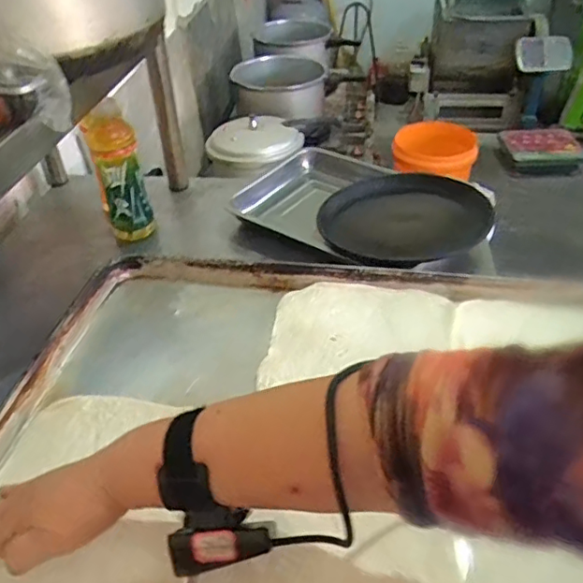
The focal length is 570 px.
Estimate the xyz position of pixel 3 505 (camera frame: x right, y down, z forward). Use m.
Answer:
(-0.201, 0.149, 0.392)

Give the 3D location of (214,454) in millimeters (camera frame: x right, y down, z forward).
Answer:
(-48, 101, 350)

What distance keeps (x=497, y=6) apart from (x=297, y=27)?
0.952 m

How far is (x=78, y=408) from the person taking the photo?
52.0 centimetres

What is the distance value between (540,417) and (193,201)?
34.14 inches

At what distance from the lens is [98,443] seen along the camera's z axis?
1.618ft

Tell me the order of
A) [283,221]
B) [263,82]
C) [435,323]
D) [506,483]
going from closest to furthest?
[506,483] < [435,323] < [283,221] < [263,82]

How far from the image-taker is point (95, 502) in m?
0.368

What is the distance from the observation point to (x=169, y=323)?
24.37 inches

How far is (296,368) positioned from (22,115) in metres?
0.361

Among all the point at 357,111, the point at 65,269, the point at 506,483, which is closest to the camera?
the point at 506,483

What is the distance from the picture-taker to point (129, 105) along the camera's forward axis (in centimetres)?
144.2

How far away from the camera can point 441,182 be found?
36.25 inches

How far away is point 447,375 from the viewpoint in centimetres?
29.7

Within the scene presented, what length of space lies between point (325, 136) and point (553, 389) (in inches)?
75.80

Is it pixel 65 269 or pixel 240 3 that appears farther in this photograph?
pixel 240 3

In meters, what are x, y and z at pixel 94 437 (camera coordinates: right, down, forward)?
(-0.172, 0.128, 0.495)

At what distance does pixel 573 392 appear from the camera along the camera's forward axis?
0.819ft

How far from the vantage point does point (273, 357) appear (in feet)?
1.865

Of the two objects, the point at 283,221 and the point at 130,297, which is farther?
the point at 283,221

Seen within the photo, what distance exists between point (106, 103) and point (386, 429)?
0.709 meters

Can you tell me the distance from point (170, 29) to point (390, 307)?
5.033ft

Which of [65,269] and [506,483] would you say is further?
[65,269]
